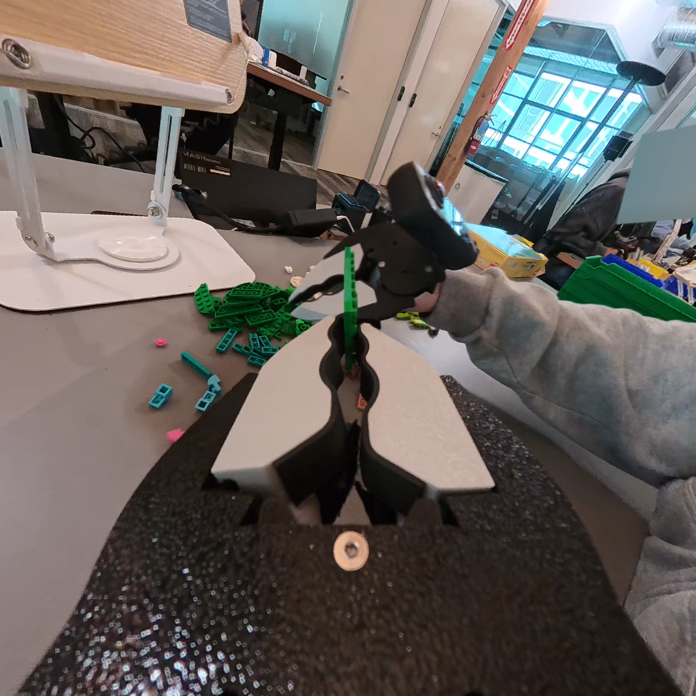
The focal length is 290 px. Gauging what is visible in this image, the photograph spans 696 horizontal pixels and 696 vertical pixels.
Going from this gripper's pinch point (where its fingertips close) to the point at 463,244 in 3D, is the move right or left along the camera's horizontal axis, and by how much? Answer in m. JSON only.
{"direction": "right", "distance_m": 0.091}

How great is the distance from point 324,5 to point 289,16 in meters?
0.411

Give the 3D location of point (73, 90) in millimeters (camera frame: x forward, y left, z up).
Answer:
(197, 185, 173)

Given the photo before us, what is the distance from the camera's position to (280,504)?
58mm

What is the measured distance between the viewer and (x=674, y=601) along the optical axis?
0.683 feet

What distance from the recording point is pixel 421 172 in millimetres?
183

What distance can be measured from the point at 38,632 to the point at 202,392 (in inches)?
5.55

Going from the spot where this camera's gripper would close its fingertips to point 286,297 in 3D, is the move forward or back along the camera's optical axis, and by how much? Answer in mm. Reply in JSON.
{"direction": "forward", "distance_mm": 220}

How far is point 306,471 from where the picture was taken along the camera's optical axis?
6.7 centimetres

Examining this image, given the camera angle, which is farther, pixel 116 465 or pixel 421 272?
pixel 421 272

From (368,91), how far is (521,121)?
9.888 feet

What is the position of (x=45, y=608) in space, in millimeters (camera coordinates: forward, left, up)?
(132, 137, -117)

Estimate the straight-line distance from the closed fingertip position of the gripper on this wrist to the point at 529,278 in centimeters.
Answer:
93.7

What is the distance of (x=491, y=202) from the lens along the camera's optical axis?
4392 millimetres

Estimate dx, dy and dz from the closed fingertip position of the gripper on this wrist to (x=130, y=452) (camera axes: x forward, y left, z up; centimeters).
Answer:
(4.4, 14.0, -7.7)

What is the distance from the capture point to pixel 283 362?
0.326ft

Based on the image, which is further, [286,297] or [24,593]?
[286,297]

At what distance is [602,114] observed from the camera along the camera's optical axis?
446.7 centimetres

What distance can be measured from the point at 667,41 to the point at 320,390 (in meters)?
6.656

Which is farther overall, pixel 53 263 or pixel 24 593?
pixel 53 263

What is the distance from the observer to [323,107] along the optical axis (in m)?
3.586

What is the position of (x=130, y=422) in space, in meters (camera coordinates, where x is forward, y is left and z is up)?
(0.201, 0.150, -0.051)

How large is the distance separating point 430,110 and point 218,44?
5294mm

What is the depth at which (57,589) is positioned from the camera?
137 millimetres

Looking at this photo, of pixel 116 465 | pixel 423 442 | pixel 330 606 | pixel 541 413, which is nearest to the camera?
pixel 330 606

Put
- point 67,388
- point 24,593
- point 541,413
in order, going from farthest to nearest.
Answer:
point 541,413 > point 67,388 > point 24,593

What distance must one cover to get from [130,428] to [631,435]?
17.32 inches
